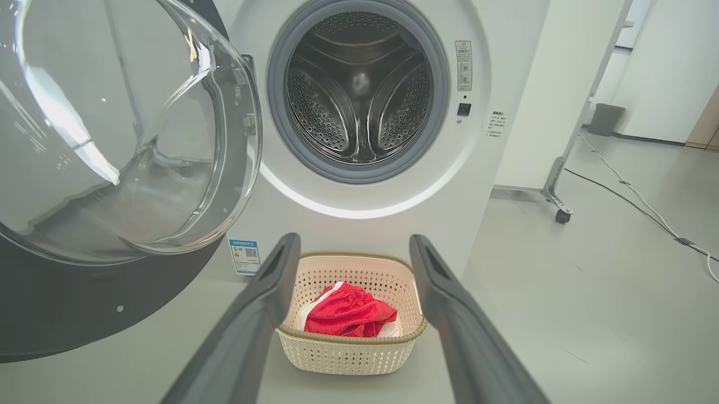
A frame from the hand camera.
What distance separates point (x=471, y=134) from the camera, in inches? Close to 20.0 inches.
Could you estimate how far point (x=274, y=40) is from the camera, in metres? It's 0.425 metres away.
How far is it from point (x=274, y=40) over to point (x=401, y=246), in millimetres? Best guess: 472 millimetres.
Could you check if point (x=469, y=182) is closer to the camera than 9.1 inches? No.
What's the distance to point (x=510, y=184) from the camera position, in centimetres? Roughly 113.7 centimetres from the viewpoint.
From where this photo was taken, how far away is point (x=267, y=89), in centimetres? It's 46.1 centimetres away.
